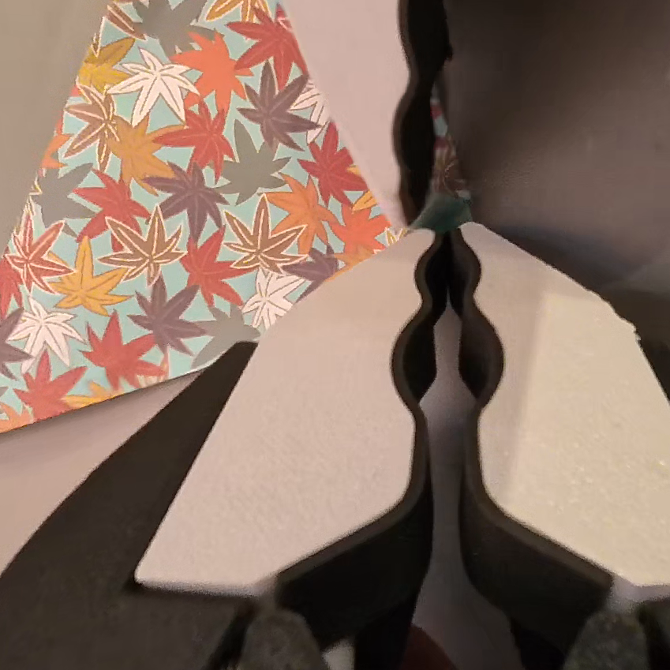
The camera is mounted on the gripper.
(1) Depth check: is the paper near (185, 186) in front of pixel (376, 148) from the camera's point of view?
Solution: No.
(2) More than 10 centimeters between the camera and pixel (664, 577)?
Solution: No.
